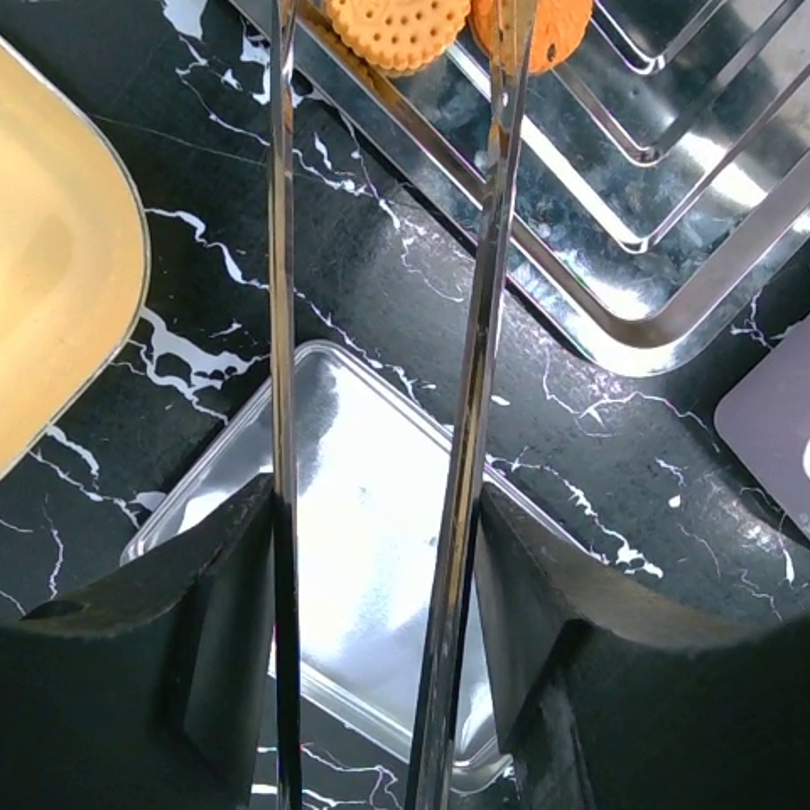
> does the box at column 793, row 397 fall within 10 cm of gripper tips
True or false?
false
